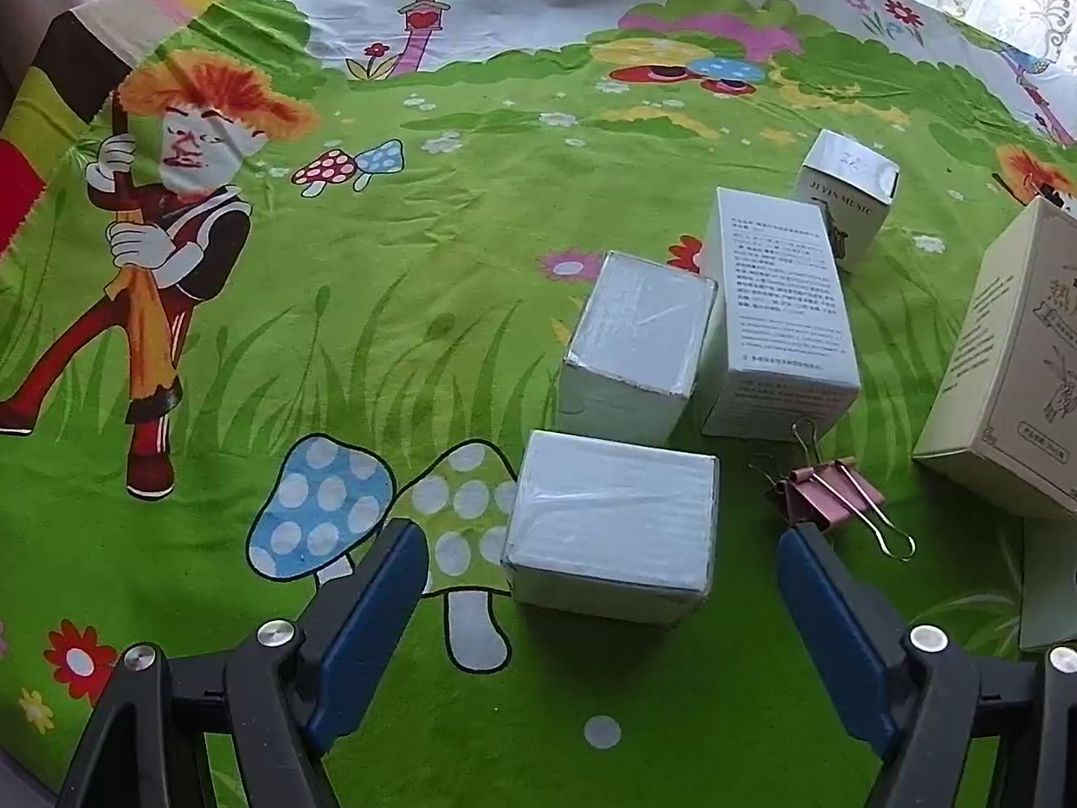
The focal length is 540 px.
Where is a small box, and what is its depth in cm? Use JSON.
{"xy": [611, 526], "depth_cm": 11.0}
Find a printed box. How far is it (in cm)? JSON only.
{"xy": [848, 178], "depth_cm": 18.5}
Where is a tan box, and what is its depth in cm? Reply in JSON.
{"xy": [1015, 424], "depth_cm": 11.9}
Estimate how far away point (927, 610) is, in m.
0.14
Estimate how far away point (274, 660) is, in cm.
6.3
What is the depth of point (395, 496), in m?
0.15
